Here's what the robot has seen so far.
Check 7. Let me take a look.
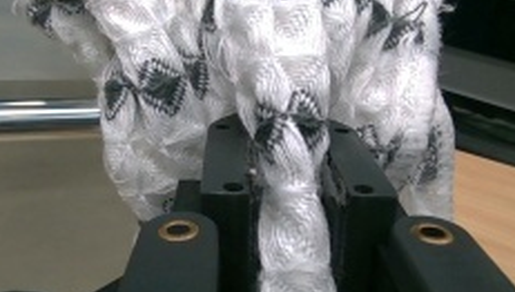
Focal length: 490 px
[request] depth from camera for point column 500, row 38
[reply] about 1560 millimetres
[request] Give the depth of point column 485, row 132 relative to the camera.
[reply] about 1788 millimetres
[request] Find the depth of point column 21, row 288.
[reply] about 292 millimetres
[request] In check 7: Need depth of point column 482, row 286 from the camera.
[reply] about 62 millimetres
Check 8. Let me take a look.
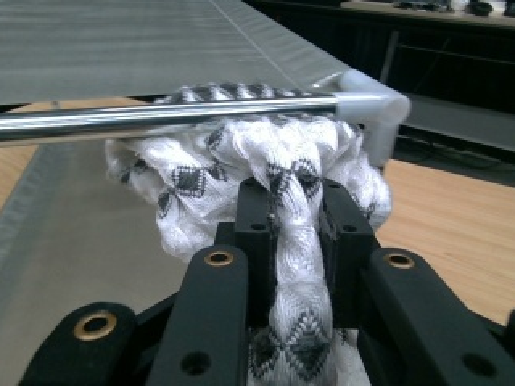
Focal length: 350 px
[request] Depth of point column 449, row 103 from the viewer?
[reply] about 1495 millimetres
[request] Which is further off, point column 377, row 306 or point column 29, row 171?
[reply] point column 29, row 171
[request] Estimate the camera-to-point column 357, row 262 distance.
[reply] about 79 millimetres
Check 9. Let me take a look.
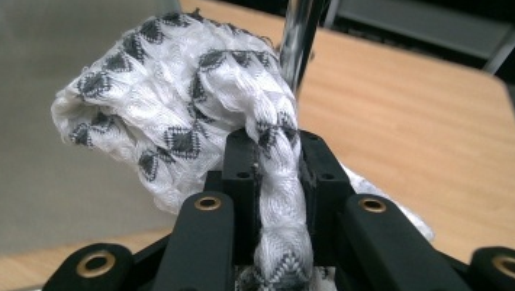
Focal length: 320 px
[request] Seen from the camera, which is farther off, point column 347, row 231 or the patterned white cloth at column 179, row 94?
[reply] the patterned white cloth at column 179, row 94
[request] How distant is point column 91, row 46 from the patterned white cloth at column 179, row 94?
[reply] about 313 millimetres
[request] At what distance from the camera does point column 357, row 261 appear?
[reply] about 68 millimetres
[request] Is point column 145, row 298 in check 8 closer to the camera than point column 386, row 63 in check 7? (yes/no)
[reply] no
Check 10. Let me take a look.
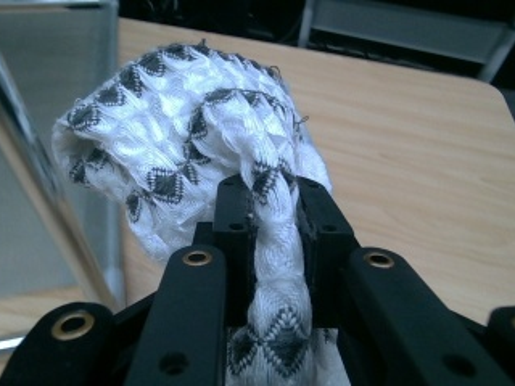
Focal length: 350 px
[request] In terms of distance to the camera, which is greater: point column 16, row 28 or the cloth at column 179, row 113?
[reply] point column 16, row 28
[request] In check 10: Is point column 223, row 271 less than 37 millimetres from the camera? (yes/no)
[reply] no
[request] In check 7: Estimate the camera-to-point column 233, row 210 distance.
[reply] about 76 millimetres
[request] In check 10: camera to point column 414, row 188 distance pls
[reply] about 260 millimetres
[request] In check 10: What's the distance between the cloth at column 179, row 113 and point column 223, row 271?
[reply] about 59 millimetres
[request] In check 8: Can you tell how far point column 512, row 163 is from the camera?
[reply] about 1511 millimetres
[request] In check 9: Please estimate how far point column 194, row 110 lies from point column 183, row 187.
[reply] about 26 millimetres
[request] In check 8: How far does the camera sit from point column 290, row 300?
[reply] about 77 millimetres
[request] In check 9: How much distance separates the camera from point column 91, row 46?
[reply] about 347 millimetres
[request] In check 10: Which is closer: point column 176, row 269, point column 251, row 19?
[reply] point column 176, row 269
